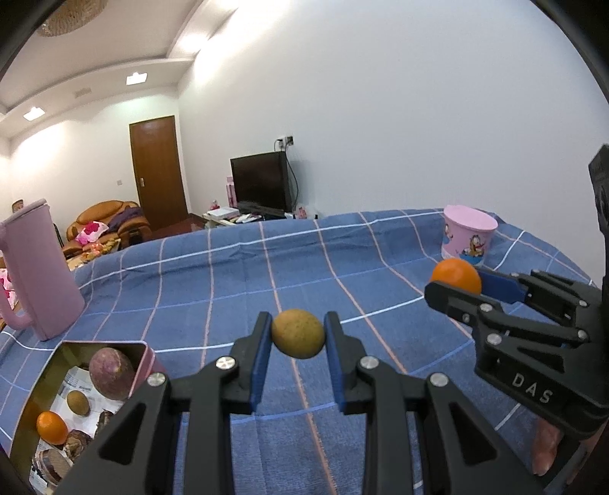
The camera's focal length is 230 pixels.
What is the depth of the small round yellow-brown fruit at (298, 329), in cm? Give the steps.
Real size ~ 2.4 cm
Edges: (298, 308), (298, 358)
Size in the image = 358 - 308 = 50 px
Depth = focal length * real size / size in the image = 230 * 2.4 / 50 = 11.0 cm
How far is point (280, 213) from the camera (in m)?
1.65
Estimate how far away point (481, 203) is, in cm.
74.5
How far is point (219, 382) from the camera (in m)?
0.07
